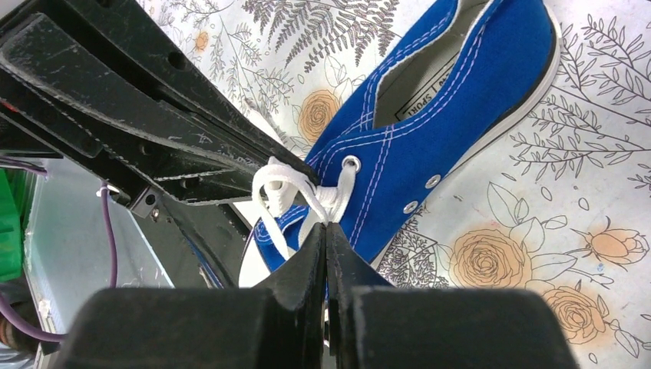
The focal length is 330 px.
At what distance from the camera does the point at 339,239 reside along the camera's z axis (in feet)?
0.387

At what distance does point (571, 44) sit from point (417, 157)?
0.309 feet

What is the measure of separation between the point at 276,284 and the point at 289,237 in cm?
10.1

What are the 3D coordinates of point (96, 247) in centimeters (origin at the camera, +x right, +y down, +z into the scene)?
(-35.1, 8.9, 49.6)

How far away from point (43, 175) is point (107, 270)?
0.331 meters

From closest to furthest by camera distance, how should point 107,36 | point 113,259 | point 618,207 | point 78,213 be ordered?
point 107,36
point 618,207
point 113,259
point 78,213

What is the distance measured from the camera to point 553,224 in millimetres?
162

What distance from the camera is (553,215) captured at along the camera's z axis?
0.162 m

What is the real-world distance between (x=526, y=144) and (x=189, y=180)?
17.8cm

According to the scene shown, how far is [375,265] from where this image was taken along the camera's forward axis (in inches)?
8.67

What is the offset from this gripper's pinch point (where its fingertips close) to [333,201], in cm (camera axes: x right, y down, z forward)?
(0.3, -1.2, 1.2)

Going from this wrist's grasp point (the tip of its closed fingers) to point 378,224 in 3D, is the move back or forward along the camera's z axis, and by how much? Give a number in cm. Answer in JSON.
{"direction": "forward", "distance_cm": 1.9}

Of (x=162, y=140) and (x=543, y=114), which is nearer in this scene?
(x=162, y=140)

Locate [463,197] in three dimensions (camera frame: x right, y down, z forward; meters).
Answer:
(0.076, 0.005, 0.187)

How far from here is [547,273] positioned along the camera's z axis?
6.46 inches

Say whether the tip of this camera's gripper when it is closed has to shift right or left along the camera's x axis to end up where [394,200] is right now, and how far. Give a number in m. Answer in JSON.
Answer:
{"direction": "right", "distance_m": 0.033}

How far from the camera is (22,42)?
0.109 m

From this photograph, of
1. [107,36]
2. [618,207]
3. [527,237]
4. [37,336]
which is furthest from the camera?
[37,336]

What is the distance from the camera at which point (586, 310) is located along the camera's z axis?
0.508 ft

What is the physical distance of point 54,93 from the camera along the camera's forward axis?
4.51 inches

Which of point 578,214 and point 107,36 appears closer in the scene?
point 107,36

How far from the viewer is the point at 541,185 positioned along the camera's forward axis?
165mm

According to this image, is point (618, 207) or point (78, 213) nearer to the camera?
point (618, 207)

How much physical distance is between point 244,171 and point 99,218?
17.77 inches

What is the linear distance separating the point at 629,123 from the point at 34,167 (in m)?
0.855

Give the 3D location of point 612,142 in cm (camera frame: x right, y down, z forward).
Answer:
(12.8, -2.1, 14.8)

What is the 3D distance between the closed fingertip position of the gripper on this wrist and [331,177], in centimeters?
2.7
